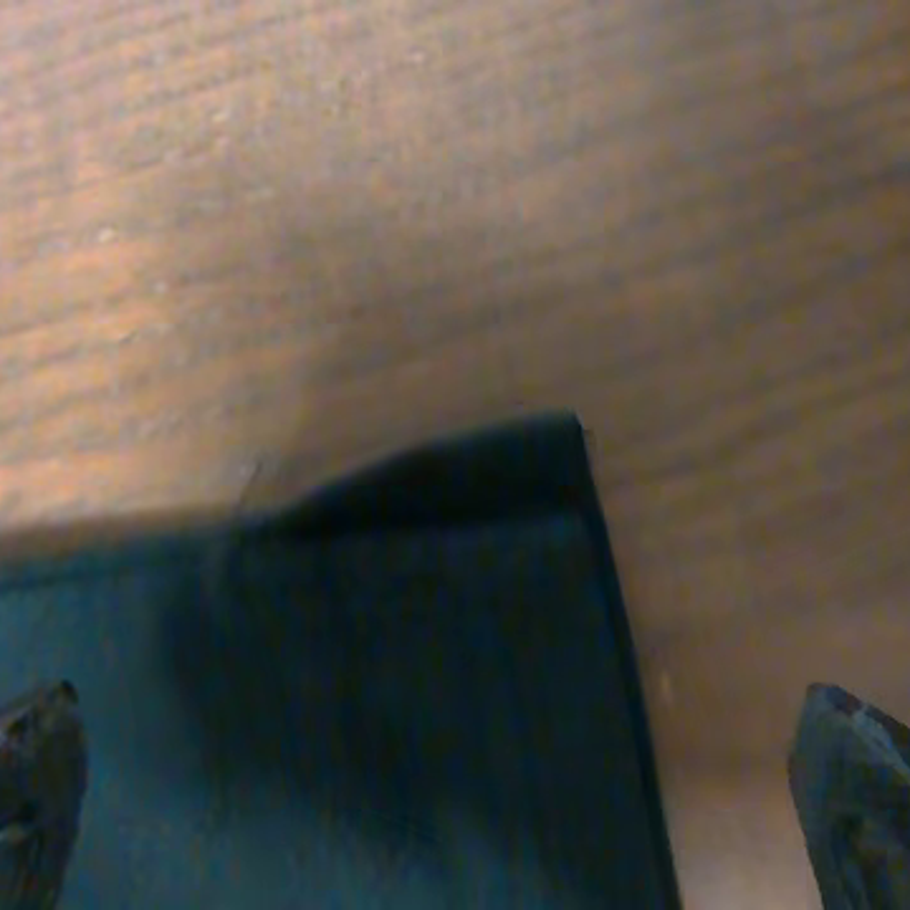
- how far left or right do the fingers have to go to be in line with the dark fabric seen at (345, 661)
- Left by 0.5 in
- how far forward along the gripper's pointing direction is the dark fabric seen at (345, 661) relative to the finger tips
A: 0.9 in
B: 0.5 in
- A: 0.9 in
